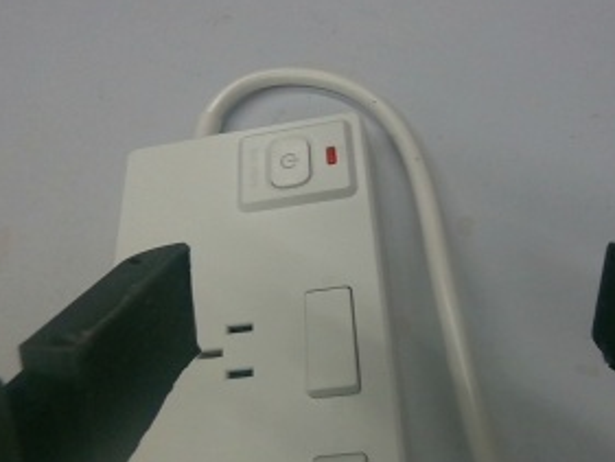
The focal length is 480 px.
the switch at (x=331, y=371) width (m) = 0.013
the switch at (x=331, y=371) longest visible dimension (m) = 0.029
the switch at (x=331, y=371) depth (m) = 0.128
